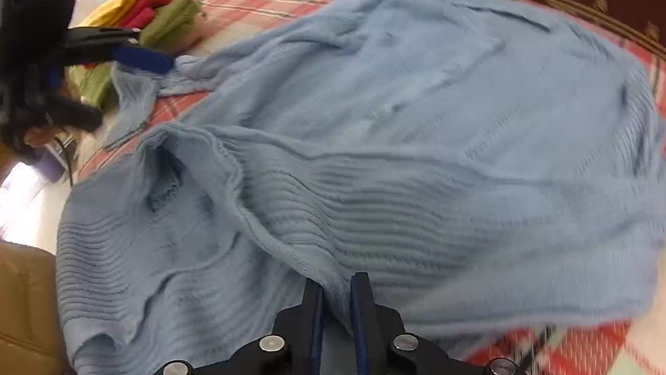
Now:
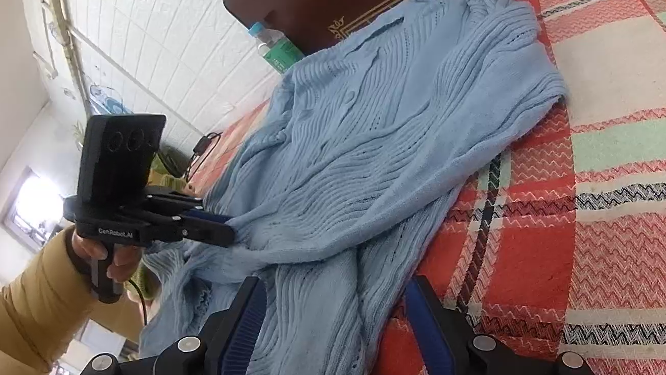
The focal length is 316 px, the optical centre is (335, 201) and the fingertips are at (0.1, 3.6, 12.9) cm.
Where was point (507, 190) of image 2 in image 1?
[551, 352]
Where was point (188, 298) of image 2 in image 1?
[151, 166]
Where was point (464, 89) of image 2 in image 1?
[590, 220]
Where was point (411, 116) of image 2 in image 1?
[518, 180]
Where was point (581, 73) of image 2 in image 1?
[665, 291]
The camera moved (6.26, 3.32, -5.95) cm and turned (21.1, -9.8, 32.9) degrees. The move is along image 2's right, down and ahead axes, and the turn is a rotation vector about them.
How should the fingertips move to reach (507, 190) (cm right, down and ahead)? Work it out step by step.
In image 1: (551, 352)
Lens distortion: too large to triangulate
Depth by eye ≈ 12.2 cm
Right of the camera ≈ 7.4 cm
Down from the camera ≈ -0.5 cm
From the fingertips = (right, down, depth) − fingertips = (7.4, -0.5, 12.2) − (0.1, 3.6, 12.9) = (7.3, -4.1, -0.7) cm
Between the fingers? no
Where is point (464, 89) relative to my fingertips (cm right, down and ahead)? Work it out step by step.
In image 1: (590, 220)
Lens distortion: too large to triangulate
Depth by eye ≈ 14.3 cm
Right of the camera ≈ 6.5 cm
Down from the camera ≈ -5.7 cm
From the fingertips = (right, down, depth) − fingertips = (6.5, -5.7, 14.3) − (0.1, 3.6, 12.9) = (6.4, -9.3, 1.4) cm
Between the fingers? no
